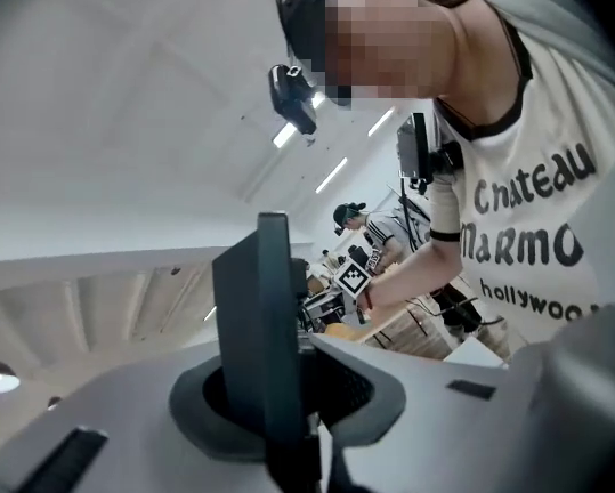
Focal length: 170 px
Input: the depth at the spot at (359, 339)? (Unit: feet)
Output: ~3.7 feet
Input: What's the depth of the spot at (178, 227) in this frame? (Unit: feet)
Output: ~4.4 feet
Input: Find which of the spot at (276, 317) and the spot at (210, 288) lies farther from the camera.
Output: The spot at (210, 288)
